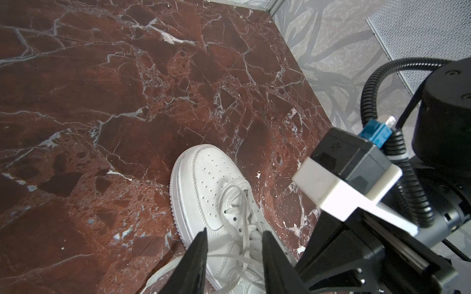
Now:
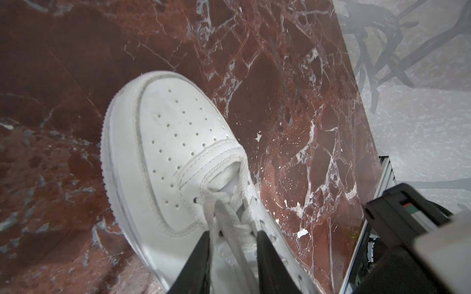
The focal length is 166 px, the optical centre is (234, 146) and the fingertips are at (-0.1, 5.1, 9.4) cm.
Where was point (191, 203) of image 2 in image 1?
[223, 214]
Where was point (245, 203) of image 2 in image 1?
[251, 212]
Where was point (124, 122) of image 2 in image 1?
[187, 173]
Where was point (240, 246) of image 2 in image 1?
[250, 236]
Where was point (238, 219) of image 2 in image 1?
[248, 222]
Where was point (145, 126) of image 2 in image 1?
[197, 174]
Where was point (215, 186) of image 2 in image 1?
[235, 203]
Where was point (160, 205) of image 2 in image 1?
[206, 216]
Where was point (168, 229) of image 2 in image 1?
[210, 229]
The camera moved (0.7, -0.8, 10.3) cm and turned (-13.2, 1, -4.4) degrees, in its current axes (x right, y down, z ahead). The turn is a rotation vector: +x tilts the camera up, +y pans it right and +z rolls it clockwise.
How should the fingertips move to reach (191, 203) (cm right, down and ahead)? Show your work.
Match in image 1: (223, 214)
Lens distortion: small, but non-square pixels can throw off triangulation
Depth ≈ 10.0 cm
Right of the camera = (x - centre x) * depth / focal length = (191 - 234) * 10.0 / 166 = -2.6 cm
Down from the camera = (y - centre y) * depth / focal length = (203 - 146) * 10.0 / 166 = 3.4 cm
From the fingertips = (right, down, depth) - fingertips = (-2.6, 3.4, 10.0) - (-0.1, 5.1, 9.4) = (-2.5, -1.7, 0.6) cm
Between the fingers? maybe
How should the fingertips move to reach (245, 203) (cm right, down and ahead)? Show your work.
Match in image 1: (251, 212)
Lens distortion: small, but non-square pixels can throw off triangulation
Depth ≈ 10.5 cm
Right of the camera ≈ 0.7 cm
Down from the camera ≈ 3.4 cm
From the fingertips = (right, down, depth) - fingertips = (0.7, 3.4, 10.5) - (-0.1, 5.1, 9.4) = (0.8, -1.7, 1.1) cm
Between the fingers? no
